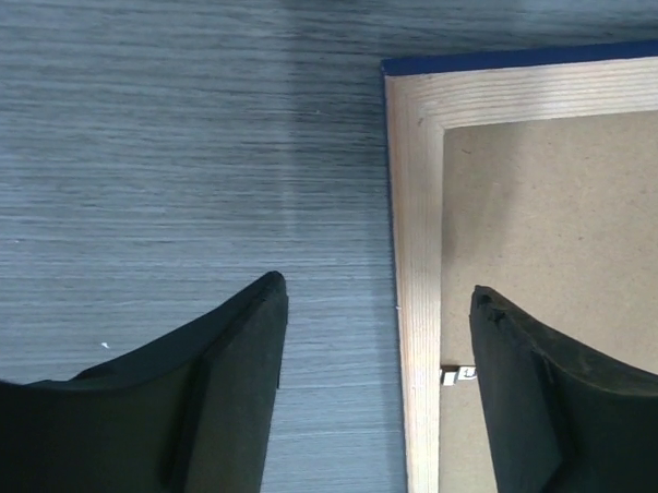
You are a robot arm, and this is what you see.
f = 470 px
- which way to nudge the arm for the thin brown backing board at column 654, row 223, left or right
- right
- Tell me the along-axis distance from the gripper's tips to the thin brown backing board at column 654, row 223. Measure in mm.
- about 31 millimeters
